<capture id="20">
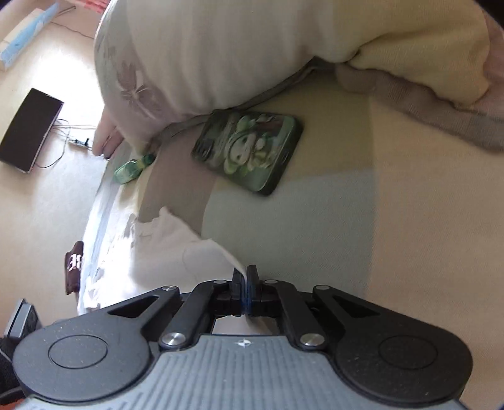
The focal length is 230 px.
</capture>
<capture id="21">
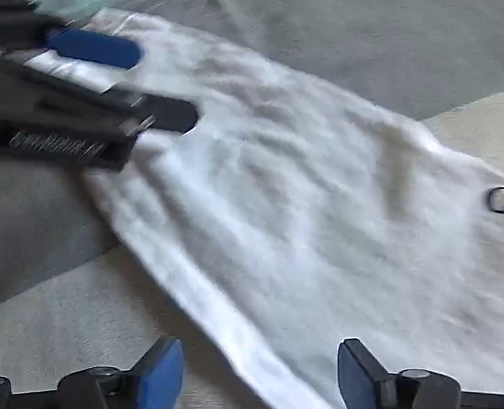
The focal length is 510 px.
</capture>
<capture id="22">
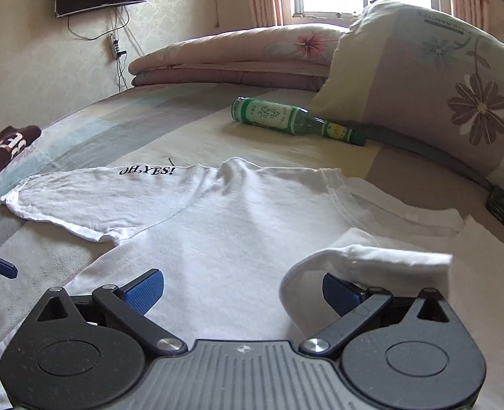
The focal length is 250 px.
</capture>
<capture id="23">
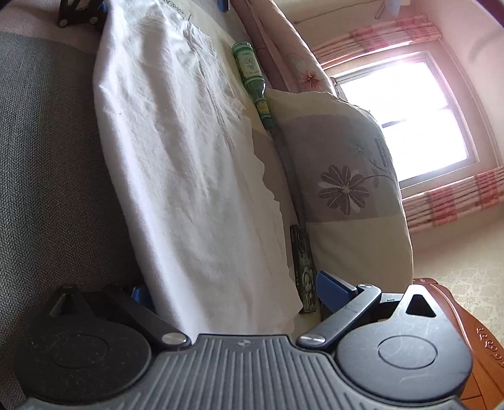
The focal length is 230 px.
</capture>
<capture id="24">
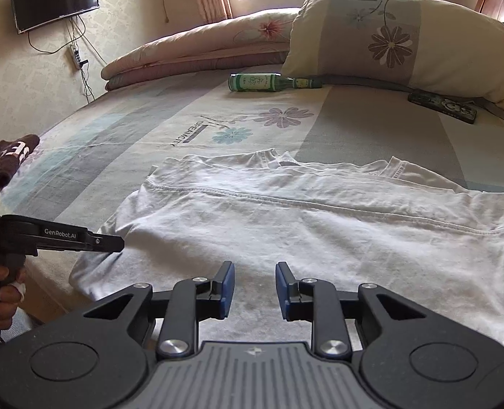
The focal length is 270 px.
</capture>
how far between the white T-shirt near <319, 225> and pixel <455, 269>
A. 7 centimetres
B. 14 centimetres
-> B
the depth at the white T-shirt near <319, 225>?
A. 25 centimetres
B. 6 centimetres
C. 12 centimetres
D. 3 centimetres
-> A
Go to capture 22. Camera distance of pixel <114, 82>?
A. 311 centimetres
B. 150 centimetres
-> B
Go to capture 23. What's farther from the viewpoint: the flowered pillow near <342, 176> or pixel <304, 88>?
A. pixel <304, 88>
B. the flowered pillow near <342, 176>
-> A
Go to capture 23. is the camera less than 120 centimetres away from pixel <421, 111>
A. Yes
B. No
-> B
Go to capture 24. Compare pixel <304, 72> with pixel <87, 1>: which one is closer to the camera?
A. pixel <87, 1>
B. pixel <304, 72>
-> B
